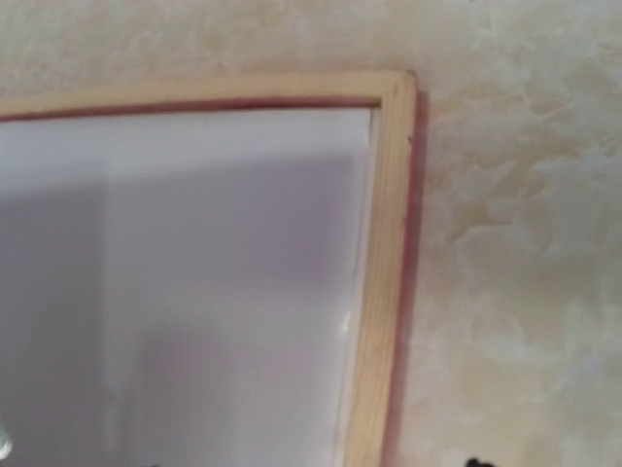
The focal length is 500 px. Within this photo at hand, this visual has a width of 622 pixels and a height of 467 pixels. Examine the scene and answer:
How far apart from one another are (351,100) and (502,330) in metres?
0.119

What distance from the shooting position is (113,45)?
0.288 m

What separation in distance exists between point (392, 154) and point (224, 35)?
12.7 cm

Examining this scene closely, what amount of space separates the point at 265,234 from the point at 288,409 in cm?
8.0

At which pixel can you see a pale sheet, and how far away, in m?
(194, 292), 0.235 m

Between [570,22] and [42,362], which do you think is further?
[42,362]

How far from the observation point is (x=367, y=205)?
0.722 ft

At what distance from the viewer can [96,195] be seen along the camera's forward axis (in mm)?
265

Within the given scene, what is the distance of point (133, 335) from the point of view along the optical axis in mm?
239

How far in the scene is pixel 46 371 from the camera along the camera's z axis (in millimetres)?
250

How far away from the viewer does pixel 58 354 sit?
25.0 cm

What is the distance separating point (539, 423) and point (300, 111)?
173 mm

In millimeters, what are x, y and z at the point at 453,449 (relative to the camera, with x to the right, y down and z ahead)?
(60, 88, 189)

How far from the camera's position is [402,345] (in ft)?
0.668

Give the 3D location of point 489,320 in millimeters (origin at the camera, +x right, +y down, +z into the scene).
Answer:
(75, 36, 196)

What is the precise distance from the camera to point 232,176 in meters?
0.243

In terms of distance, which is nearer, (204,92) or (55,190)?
(204,92)

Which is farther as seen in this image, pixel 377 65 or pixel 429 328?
pixel 377 65
